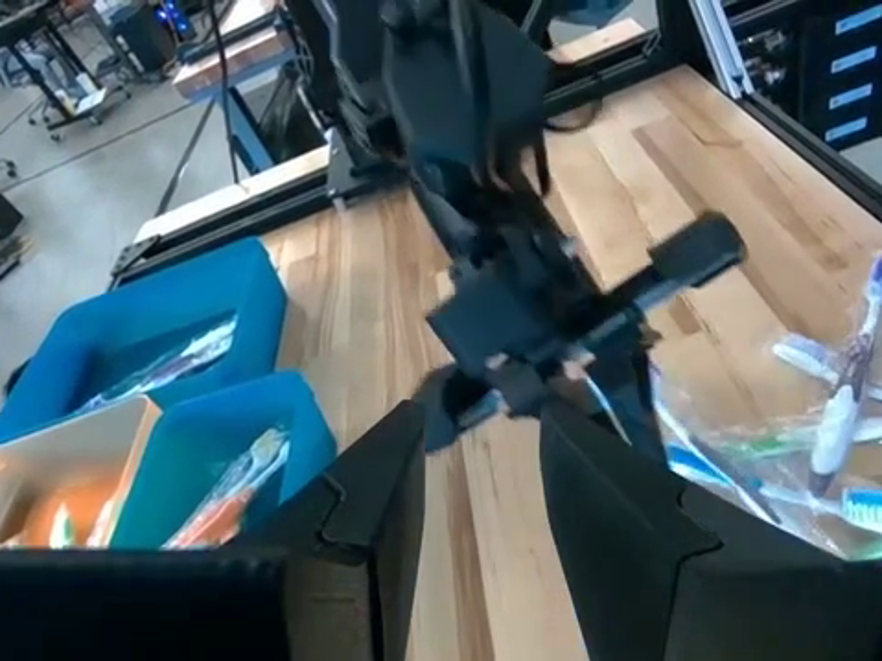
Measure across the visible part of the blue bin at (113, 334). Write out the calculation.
Real size ≈ 27.3 cm
Edges: (13, 389), (285, 296)
Size in pixels = sqrt((285 - 13)^2 + (389 - 296)^2) = 287 px
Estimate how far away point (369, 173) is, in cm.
70.3
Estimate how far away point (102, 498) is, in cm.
50.0
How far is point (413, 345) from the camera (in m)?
0.50
